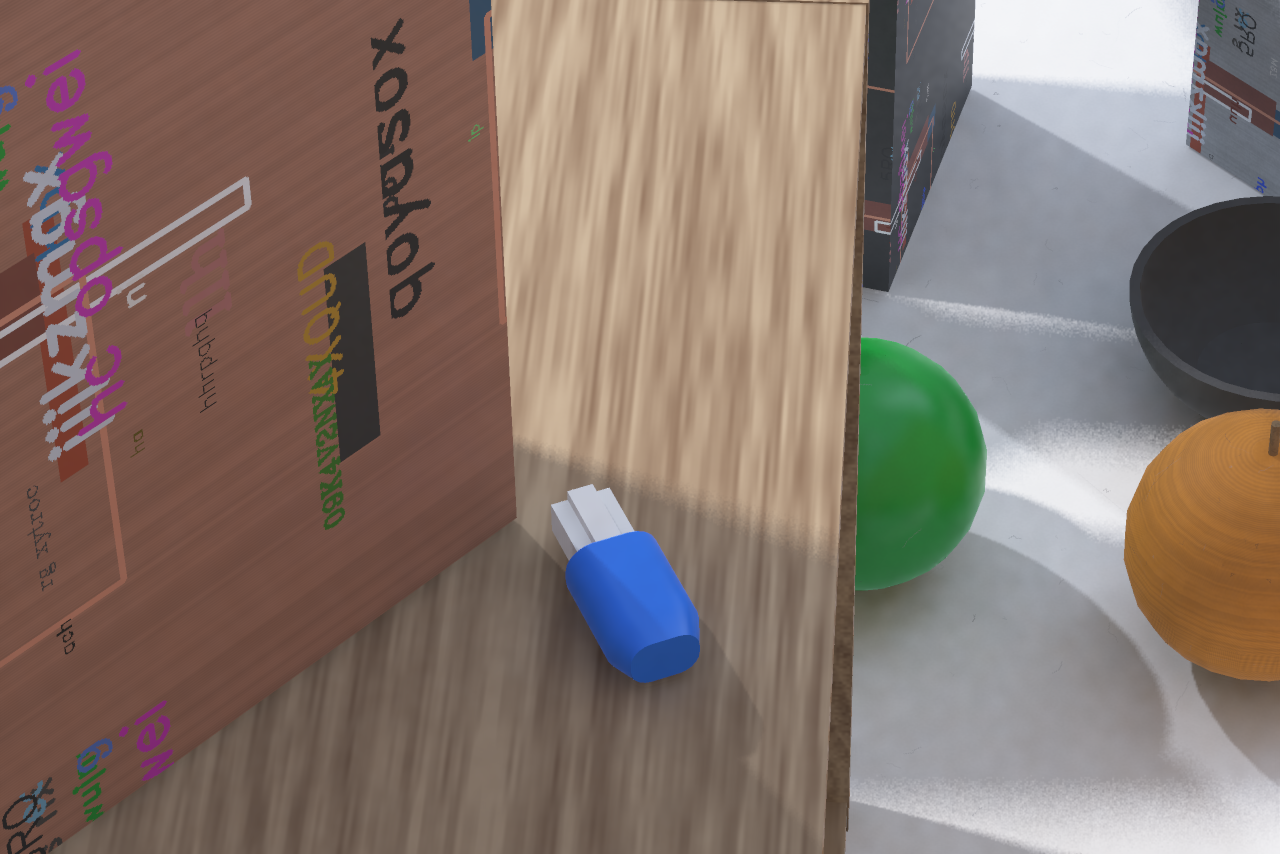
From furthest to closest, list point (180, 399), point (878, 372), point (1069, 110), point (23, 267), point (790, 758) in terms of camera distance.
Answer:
point (1069, 110) > point (878, 372) > point (790, 758) > point (180, 399) > point (23, 267)

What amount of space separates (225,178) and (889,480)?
446 mm

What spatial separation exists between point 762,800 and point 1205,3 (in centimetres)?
55.1

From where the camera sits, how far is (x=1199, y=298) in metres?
1.241

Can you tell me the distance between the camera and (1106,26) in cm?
134.9

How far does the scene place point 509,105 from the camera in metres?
0.910

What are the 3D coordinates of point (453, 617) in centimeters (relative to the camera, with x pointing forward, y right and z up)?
(80.3, -3.4, -3.5)

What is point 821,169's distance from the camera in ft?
2.931

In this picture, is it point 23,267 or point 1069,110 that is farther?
point 1069,110

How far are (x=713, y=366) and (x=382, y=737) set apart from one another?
0.371ft

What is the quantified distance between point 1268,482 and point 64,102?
0.509 meters

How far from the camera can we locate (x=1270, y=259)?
1.245 m

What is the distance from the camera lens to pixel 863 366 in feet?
3.746

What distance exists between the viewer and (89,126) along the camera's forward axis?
2.221 ft

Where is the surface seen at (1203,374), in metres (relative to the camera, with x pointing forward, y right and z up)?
(1.187, 0.152, 0.014)

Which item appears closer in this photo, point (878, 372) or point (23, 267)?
point (23, 267)

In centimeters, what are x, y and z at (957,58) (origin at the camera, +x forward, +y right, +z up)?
(129.5, 9.3, 10.8)

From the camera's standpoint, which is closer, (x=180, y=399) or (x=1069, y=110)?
(x=180, y=399)

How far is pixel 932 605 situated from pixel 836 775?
8.7cm

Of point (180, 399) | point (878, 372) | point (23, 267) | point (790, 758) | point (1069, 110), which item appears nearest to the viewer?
point (23, 267)

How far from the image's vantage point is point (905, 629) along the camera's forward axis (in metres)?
1.166

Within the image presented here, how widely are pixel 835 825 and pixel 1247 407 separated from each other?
0.176 meters

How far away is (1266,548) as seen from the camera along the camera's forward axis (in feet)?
3.627
